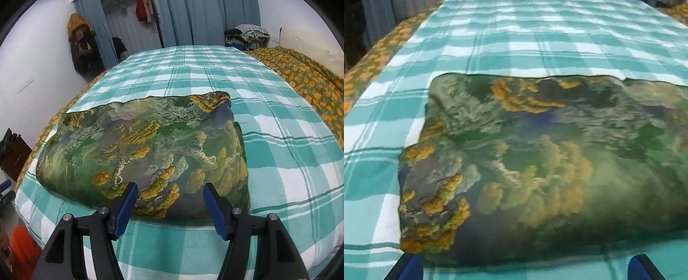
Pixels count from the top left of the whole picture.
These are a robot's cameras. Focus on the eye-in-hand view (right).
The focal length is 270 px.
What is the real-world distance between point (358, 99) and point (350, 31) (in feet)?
6.491

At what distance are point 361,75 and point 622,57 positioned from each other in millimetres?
694

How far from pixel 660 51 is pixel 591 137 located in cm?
68.7

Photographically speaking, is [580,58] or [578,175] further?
[580,58]

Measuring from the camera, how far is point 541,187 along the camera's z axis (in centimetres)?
22.7

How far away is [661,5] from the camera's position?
199.1cm

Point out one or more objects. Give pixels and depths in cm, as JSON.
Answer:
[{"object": "teal checked blanket", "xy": [526, 24], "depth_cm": 87.9}]

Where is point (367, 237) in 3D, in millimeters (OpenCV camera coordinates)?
(-177, 107, 267)

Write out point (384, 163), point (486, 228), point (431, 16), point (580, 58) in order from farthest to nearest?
1. point (431, 16)
2. point (580, 58)
3. point (384, 163)
4. point (486, 228)

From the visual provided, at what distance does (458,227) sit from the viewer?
21.9 cm

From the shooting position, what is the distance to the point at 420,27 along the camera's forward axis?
0.930 metres

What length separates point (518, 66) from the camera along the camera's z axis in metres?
0.595

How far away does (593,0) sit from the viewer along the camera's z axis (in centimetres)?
134.7

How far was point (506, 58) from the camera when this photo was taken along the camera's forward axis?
634 mm

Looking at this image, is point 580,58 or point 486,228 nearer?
point 486,228

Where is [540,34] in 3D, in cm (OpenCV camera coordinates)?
(7.1, -32.4, 78.3)

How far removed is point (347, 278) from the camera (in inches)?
8.80

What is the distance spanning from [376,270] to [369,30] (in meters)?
2.463
